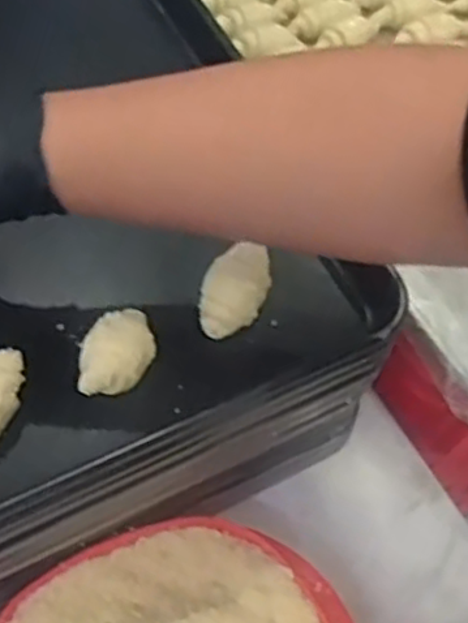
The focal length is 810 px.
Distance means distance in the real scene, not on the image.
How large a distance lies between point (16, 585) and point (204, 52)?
0.372 metres

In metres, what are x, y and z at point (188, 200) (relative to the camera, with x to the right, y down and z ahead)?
(-0.022, -0.049, 0.388)

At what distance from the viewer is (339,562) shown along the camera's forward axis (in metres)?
0.599

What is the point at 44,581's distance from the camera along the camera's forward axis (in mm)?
481

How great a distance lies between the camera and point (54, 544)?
1.498 feet

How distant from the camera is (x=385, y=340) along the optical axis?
0.469 m

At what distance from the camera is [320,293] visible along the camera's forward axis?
51.3 cm

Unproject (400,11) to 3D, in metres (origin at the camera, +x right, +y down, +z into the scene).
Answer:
(0.146, -0.261, 0.808)

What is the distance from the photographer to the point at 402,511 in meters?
0.623

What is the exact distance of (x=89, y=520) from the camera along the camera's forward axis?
45.7cm

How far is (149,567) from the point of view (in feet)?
1.656

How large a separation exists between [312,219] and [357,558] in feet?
1.035

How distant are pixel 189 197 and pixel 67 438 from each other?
14.9cm

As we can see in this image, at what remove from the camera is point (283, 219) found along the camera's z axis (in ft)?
1.289

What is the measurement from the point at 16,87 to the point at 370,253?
33.0 centimetres

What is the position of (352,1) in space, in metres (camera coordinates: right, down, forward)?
(0.105, -0.273, 0.819)

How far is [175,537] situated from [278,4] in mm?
513

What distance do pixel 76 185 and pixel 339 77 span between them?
12.3 cm
